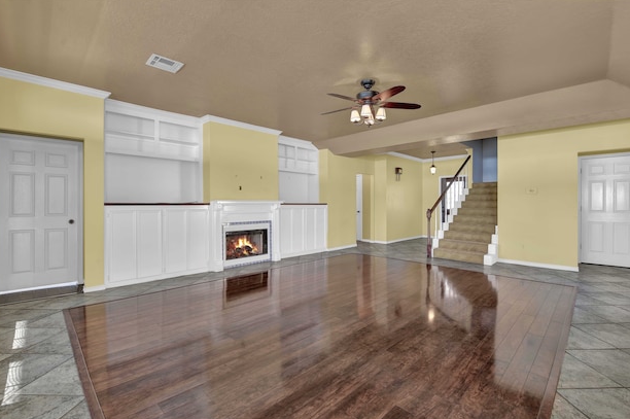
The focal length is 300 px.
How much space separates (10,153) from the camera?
4.01m

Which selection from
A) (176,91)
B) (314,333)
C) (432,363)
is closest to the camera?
(432,363)

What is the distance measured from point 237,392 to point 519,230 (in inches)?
244

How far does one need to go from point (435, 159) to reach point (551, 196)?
17.5 ft

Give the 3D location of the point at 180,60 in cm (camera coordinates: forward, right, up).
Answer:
(352, -154, 172)

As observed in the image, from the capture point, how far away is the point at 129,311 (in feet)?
11.8

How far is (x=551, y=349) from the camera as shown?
259 centimetres

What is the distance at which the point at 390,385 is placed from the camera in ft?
6.85

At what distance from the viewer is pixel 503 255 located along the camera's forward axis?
6261mm

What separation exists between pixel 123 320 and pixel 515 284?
5.38 metres

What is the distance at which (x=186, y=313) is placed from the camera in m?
3.54

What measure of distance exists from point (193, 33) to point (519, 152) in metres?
6.13

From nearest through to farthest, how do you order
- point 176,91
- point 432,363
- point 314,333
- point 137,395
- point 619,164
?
point 137,395 → point 432,363 → point 314,333 → point 176,91 → point 619,164

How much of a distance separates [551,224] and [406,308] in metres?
4.02

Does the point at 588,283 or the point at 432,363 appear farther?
the point at 588,283

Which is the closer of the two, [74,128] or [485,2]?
[485,2]

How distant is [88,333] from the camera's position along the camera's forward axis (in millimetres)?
3008

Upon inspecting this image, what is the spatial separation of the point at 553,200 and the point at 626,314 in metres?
2.79

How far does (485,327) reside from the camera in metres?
3.06

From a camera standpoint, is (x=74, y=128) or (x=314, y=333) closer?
(x=314, y=333)

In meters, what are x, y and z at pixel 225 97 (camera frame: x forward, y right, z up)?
(4.71, -1.37, 1.73)

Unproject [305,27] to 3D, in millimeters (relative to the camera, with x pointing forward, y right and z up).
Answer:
(2872, -89, 1714)

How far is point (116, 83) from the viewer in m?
4.18
